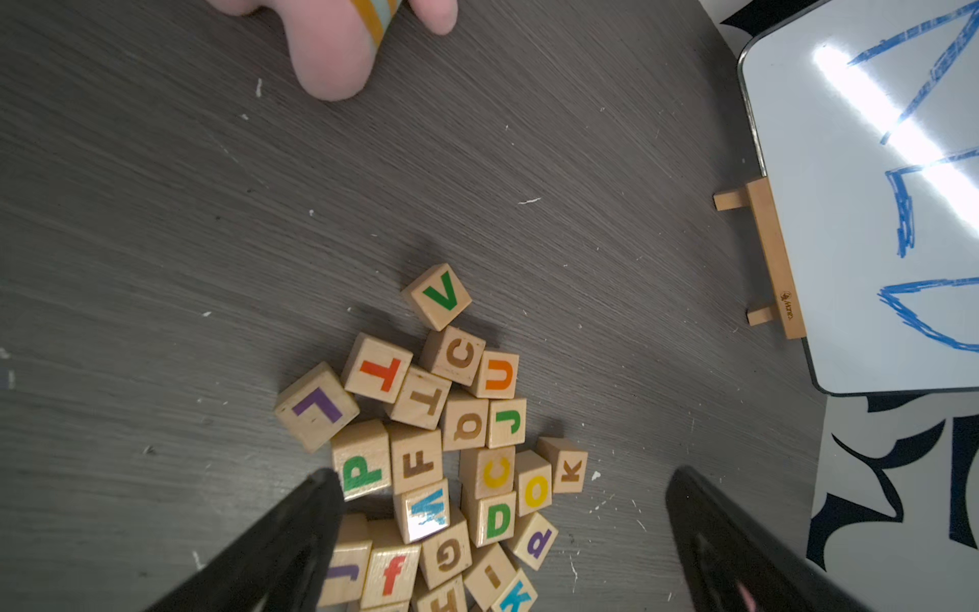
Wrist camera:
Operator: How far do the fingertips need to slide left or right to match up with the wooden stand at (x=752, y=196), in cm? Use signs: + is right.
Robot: +29
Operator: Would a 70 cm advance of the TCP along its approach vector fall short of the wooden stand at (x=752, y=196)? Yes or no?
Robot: no
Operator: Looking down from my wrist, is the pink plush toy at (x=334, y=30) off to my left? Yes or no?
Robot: yes
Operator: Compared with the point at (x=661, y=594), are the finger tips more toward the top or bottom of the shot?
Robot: top
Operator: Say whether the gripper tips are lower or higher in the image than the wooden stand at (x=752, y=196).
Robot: lower
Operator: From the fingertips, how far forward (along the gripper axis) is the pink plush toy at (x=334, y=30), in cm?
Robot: 14
